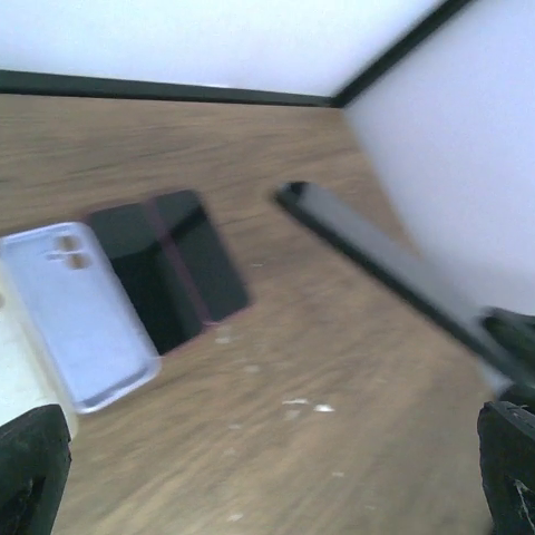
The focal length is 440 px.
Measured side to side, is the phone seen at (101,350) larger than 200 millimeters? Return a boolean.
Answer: False
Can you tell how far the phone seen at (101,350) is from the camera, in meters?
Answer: 0.355 meters or so.
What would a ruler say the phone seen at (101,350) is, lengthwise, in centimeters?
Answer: Estimated 15.3 centimeters.
